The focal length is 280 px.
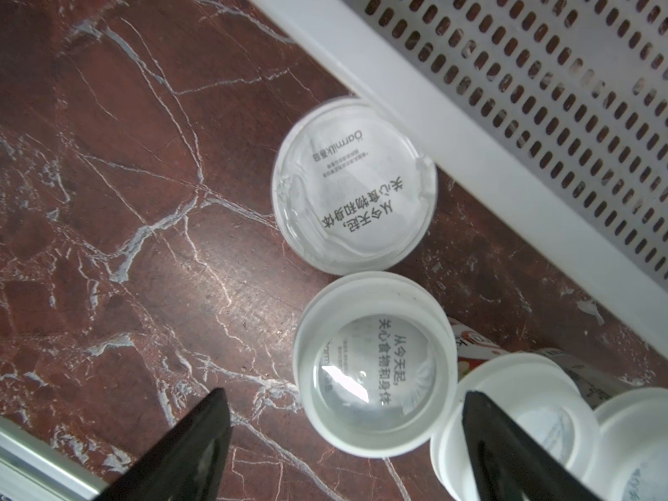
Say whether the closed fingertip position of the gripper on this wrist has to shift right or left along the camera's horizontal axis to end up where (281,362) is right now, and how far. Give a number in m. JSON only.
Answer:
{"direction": "left", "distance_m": 0.040}

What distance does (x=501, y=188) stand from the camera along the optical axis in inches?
2.91

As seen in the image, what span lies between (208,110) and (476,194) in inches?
6.36

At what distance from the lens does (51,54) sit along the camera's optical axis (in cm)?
16.6

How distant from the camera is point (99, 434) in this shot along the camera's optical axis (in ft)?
0.67

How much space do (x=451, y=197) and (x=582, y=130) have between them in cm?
8.5

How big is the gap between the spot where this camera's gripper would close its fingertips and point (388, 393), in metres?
0.04

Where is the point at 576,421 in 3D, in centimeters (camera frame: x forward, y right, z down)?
(11.7, 10.3, 6.8)

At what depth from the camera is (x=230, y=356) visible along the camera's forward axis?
7.67 inches

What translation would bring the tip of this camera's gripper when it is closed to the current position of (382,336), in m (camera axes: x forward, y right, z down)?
(0.024, 0.016, -0.015)

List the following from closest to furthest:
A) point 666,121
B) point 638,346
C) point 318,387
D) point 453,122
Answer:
point 453,122, point 318,387, point 666,121, point 638,346

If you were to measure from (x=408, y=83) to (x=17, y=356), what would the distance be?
0.28 metres

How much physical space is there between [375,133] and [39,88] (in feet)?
0.66

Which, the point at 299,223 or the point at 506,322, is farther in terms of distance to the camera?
the point at 506,322

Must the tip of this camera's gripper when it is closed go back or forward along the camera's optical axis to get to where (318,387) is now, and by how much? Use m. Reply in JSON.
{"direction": "forward", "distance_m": 0.020}

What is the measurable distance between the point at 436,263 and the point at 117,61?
22.4 cm

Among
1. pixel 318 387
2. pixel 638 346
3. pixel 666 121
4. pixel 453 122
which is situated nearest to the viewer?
pixel 453 122

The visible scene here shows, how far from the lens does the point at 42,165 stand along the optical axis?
0.18 m

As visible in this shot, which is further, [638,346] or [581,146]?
[638,346]

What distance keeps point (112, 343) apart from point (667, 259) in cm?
37.2

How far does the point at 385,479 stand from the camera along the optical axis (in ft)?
0.69

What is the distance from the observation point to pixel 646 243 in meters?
0.18

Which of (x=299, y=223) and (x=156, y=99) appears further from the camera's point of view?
(x=156, y=99)

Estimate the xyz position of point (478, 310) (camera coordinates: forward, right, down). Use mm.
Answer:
(190, 99, 38)

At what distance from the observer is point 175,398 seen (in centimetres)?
19.9

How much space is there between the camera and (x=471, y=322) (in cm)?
19.1

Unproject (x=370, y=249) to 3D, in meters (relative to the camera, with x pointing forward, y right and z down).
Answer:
(0.127, 0.017, 0.000)
